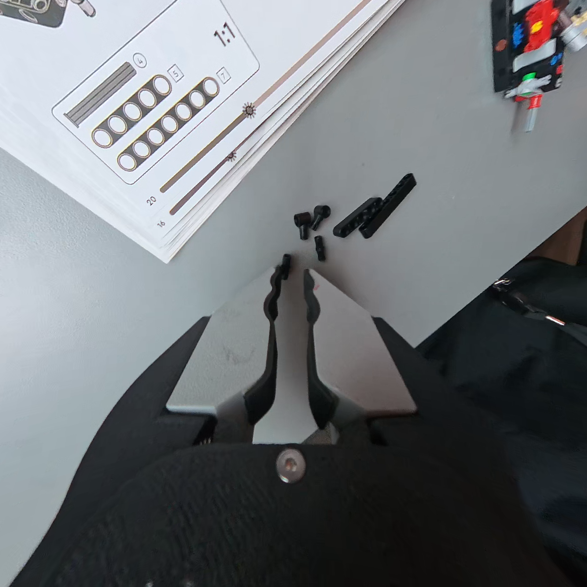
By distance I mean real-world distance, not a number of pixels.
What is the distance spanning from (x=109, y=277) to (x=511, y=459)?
0.42 m

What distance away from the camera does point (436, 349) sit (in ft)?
1.14

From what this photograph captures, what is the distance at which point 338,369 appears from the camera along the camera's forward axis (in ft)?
0.24

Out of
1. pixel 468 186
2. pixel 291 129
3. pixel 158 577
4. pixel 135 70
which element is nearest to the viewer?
pixel 158 577

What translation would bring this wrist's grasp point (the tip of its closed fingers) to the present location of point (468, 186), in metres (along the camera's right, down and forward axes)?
(0.148, -0.076, 0.056)

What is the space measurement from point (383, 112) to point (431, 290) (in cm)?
15.4

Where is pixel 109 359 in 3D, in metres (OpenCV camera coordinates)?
(-0.095, 0.034, 0.128)

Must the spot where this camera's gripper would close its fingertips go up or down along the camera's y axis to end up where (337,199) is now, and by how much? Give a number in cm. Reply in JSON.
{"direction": "up", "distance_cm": 4.5}

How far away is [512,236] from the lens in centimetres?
26.5

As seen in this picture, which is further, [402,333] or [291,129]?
[402,333]

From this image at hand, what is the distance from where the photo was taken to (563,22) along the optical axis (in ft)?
0.52

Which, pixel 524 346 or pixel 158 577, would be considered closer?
pixel 158 577

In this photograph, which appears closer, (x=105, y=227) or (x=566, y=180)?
(x=105, y=227)

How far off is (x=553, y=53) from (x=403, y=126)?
0.11 metres

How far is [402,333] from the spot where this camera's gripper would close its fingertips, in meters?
0.14

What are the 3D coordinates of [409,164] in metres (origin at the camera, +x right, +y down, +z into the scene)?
(0.082, -0.091, 0.174)

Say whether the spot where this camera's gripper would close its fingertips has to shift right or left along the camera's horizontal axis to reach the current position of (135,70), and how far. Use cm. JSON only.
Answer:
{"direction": "left", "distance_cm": 6.1}

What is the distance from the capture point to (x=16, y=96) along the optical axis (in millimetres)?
86

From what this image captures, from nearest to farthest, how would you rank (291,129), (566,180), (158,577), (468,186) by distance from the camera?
(158,577)
(291,129)
(468,186)
(566,180)

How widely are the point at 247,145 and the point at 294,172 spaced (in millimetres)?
30

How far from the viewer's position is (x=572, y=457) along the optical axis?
0.25 m

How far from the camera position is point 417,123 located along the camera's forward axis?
0.17 metres

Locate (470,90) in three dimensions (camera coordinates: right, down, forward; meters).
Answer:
(0.127, -0.146, 0.177)

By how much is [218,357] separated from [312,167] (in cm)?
12.0

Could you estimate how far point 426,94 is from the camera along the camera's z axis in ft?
0.53

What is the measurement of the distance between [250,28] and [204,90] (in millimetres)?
33

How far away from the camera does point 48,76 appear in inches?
3.46
